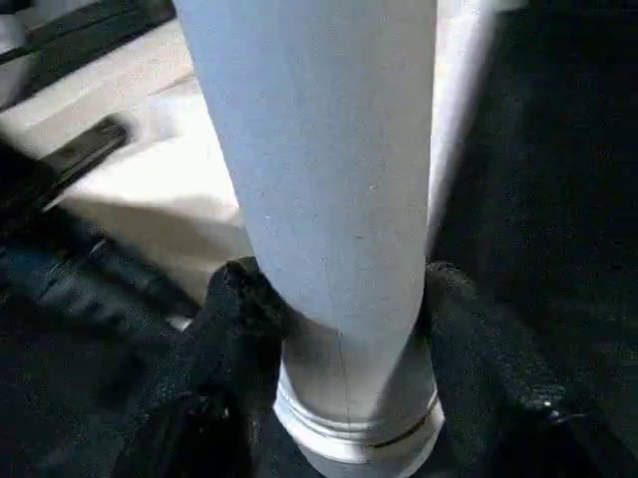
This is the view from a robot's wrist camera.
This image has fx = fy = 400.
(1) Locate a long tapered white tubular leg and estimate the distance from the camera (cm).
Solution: <319, 179>, 6 centimeters
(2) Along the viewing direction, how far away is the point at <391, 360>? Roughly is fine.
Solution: 9 centimeters
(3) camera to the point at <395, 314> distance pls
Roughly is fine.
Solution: 8 centimeters
